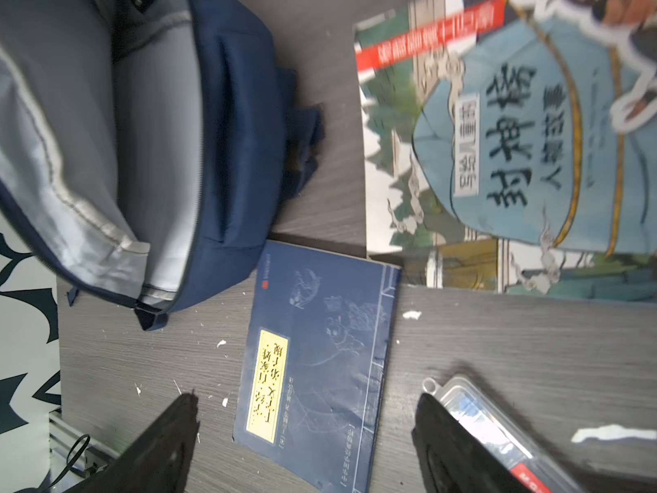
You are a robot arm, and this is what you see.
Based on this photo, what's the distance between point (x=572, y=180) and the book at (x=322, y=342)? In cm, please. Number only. 19.2
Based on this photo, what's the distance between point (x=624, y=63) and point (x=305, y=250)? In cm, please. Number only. 20.7
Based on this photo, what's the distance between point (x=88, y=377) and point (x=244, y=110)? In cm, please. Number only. 56.4
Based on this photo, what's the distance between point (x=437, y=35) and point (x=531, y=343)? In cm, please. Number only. 18.3
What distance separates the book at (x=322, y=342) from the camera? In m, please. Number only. 0.236
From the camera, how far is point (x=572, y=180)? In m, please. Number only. 0.163
